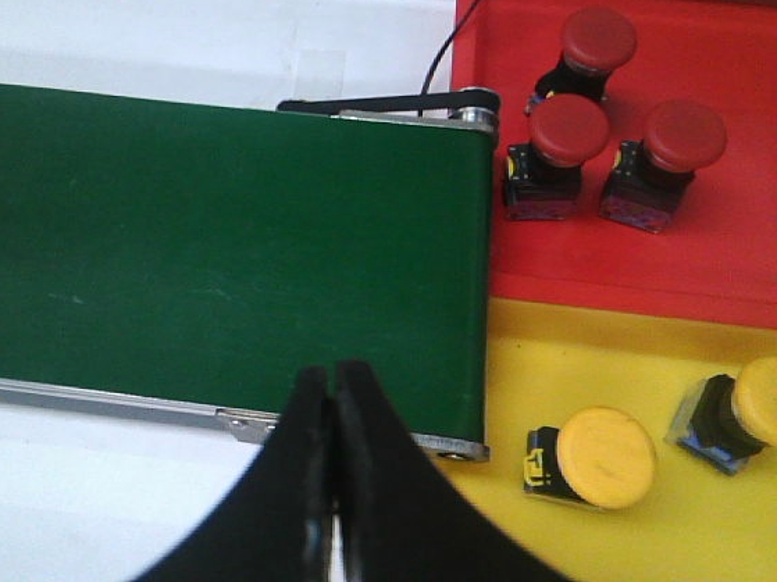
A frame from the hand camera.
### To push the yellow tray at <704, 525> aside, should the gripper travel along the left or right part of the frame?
right

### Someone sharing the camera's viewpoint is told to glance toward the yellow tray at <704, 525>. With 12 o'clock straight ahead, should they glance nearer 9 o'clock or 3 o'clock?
3 o'clock

